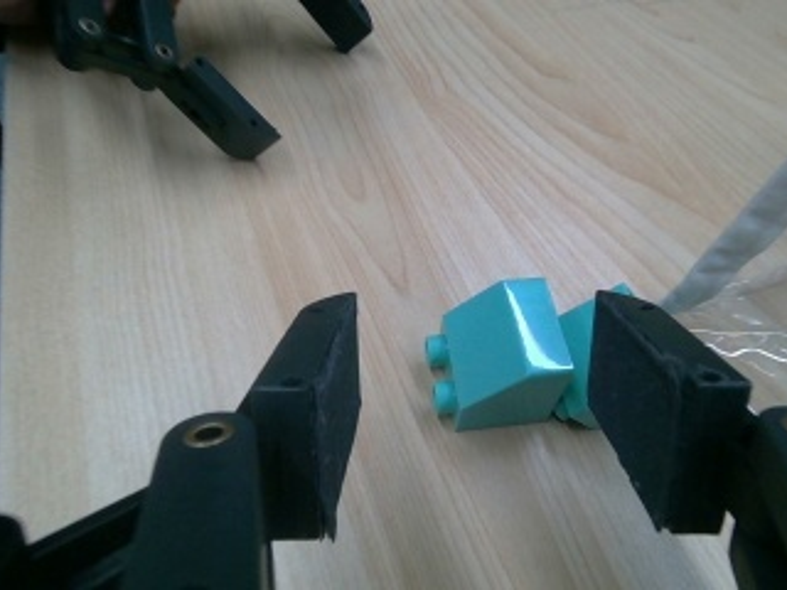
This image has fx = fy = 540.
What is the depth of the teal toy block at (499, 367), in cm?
15.7
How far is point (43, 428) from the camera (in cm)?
14.9
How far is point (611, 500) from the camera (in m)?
0.150
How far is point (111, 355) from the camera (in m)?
0.164
